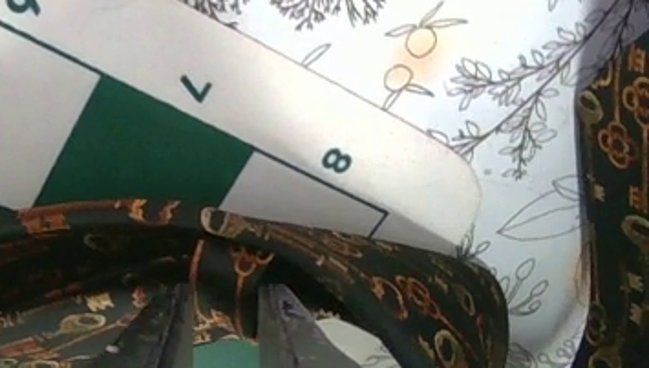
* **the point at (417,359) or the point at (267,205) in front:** The point at (417,359)
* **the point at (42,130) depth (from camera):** 158 mm
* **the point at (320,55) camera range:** 168 mm
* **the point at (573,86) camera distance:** 188 mm
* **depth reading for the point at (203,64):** 161 mm
